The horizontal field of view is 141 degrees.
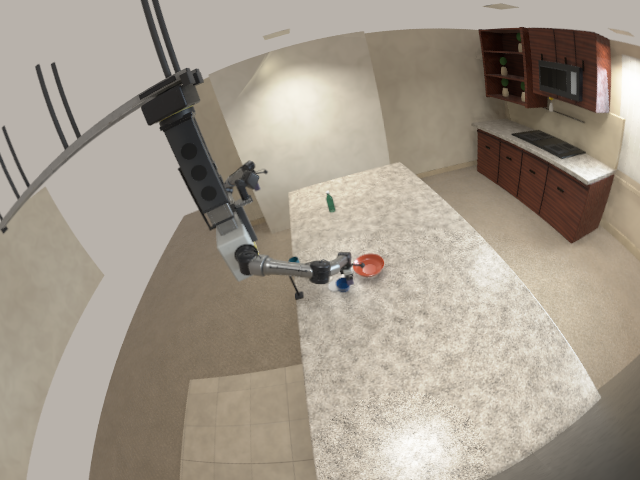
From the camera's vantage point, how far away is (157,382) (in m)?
2.384

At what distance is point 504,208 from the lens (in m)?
3.269

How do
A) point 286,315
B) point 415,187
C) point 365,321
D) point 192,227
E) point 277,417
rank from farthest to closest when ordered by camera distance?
point 192,227 > point 286,315 > point 415,187 > point 277,417 > point 365,321

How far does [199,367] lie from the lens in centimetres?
249.3

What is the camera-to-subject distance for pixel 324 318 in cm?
156.5

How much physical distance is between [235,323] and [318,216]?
164.9 cm

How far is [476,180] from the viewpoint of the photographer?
159.61 inches

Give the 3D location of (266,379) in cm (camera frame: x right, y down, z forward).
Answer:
(-52.0, 135.5, 223.9)

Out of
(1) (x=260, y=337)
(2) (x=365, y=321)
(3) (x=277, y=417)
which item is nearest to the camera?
(2) (x=365, y=321)

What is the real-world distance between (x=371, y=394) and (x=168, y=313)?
133.37 inches

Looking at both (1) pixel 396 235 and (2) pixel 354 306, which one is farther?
(1) pixel 396 235

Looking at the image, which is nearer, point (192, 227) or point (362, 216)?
point (362, 216)

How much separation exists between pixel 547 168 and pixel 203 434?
5.080 meters

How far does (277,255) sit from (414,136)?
3075 millimetres

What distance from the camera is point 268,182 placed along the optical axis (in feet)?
12.413

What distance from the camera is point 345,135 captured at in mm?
3516

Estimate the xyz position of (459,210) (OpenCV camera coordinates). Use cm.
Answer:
(211.0, -44.6, 352.5)

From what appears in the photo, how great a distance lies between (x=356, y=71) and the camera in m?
2.986

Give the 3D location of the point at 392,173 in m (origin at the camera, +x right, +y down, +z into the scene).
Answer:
(0.848, -0.778, 2.891)

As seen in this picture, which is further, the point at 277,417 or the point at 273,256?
the point at 273,256

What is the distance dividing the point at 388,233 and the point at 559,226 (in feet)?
9.156

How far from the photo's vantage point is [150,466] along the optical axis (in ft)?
4.950

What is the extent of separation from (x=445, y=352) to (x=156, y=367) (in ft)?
10.644
